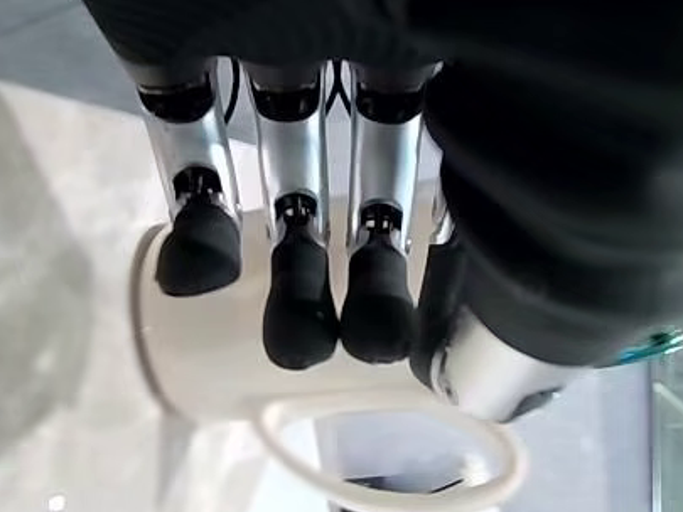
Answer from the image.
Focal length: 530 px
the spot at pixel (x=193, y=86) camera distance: 0.114 m
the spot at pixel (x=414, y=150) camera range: 0.131 m
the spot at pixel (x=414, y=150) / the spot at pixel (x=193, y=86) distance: 0.053 m
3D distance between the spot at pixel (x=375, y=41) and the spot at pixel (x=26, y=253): 0.103 m
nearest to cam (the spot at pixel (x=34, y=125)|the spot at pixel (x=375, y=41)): the spot at pixel (x=375, y=41)
